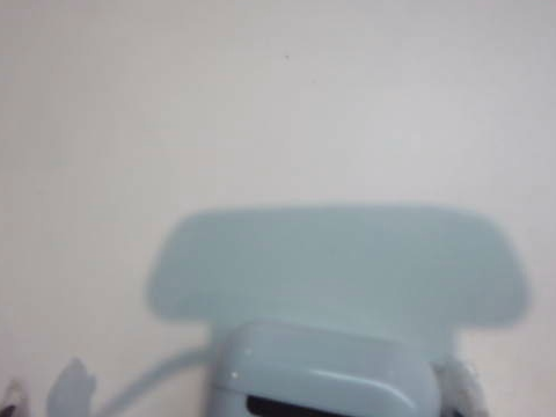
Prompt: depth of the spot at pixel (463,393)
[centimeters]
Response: 10.6 cm

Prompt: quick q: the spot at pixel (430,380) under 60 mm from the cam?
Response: no

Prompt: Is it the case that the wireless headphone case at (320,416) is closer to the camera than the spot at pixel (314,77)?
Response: yes

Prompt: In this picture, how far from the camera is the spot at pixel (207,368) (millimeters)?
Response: 120 mm

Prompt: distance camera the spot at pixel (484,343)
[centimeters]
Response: 10.8 cm

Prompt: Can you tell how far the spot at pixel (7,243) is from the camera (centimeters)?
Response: 14.3 cm

